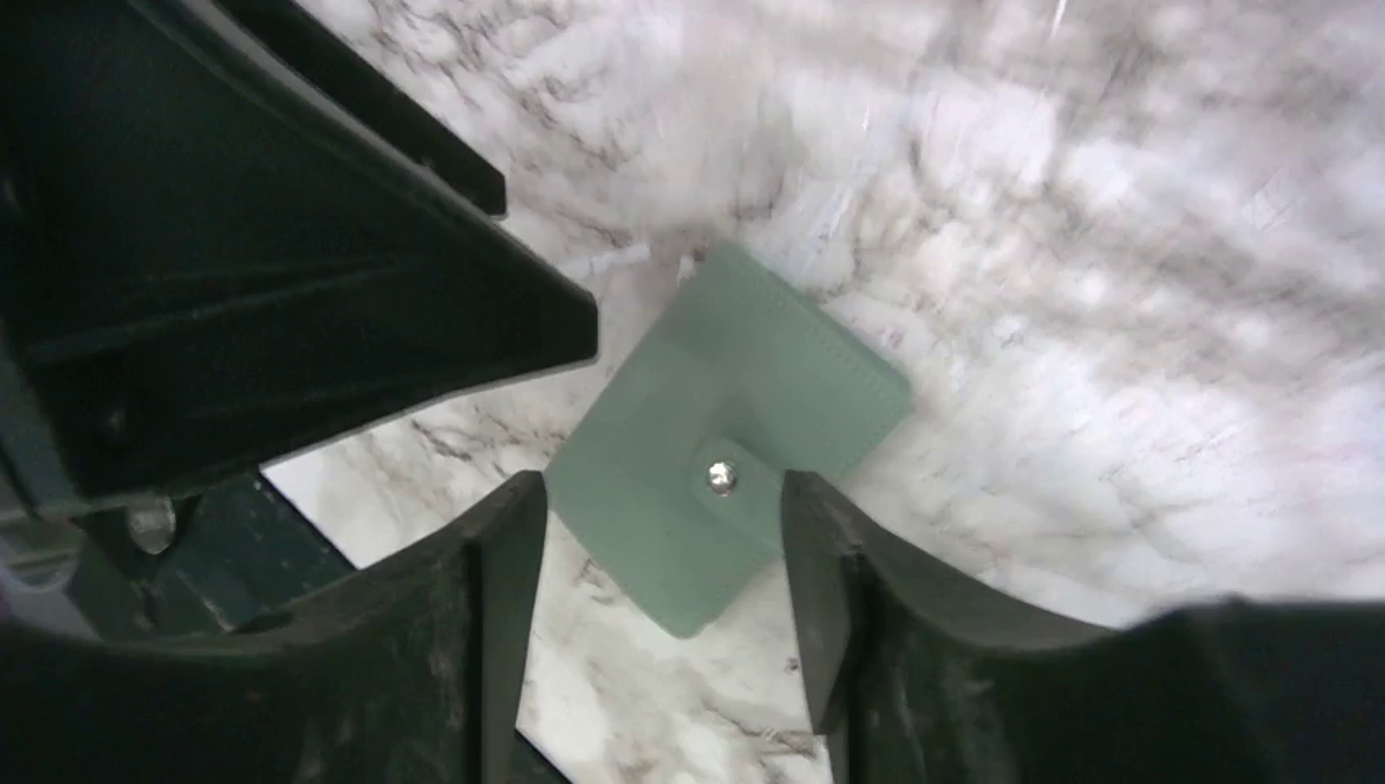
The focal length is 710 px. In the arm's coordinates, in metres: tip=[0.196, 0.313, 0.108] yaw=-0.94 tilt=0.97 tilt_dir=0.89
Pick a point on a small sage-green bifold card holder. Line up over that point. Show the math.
Small sage-green bifold card holder: pixel (747, 396)
Where the gripper would land: (758, 466)
Offset right in the picture: about -0.003 m
Offset up in the picture: about 0.022 m
Picture right, in the arm's axes = (cos(yaw), sin(yaw)) = (cos(-0.94), sin(-0.94)) = (0.590, -0.808)
Picture up, in the arm's axes = (-sin(yaw), cos(yaw)) = (0.808, 0.590)
Move = offset right * picture right + offset up * picture up = -0.003 * (0.590, -0.808) + 0.022 * (0.808, 0.590) = (0.016, 0.015) m
Goal = tip + move = (0.196, 0.313) + (0.016, 0.015) = (0.212, 0.328) m
Distance to move = sqrt(0.016^2 + 0.015^2) = 0.022 m
Lined up before the move (within 0.02 m)? 0.022 >= 0.02, so no
